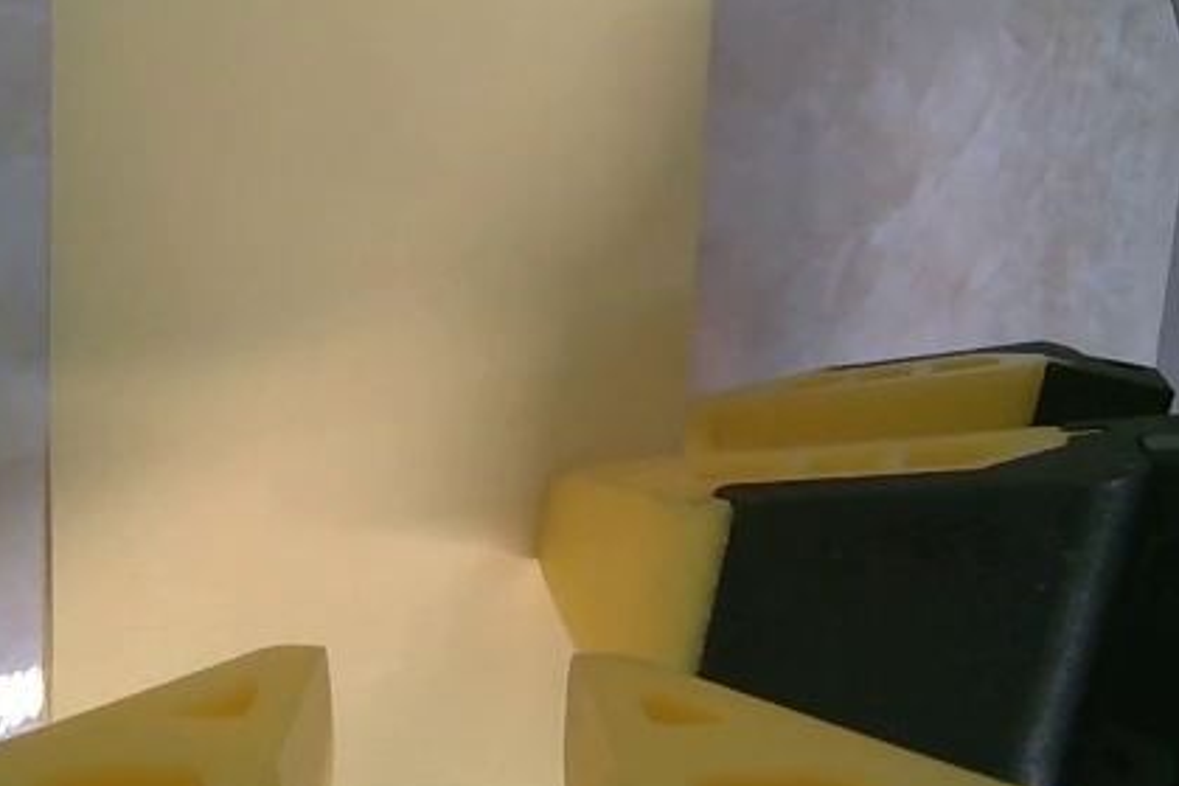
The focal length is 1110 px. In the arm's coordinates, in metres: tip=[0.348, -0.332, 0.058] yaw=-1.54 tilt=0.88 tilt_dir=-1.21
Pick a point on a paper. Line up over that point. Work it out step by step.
Paper: at (383, 23)
Where the gripper would land: (164, 558)
Gap right in the image ≈ 0.033 m
Gap up in the image ≈ 0.058 m
Image right, in the arm's axes = (cos(yaw), sin(yaw)) = (cos(-1.54), sin(-1.54)) = (0.031, -1.000)
Image up, in the arm's axes = (-sin(yaw), cos(yaw)) = (1.000, 0.031)
Move = gap right * image right + gap up * image up = 0.033 * (0.031, -1.000) + 0.058 * (1.000, 0.031) = (0.059, -0.031) m
Goal = tip + move = (0.348, -0.332) + (0.059, -0.031) = (0.407, -0.363) m
Length of the move = sqrt(0.059^2 + (-0.031)^2) = 0.067 m
Lined up to begin with (within 0.02 m)? 0.067 >= 0.02, so no
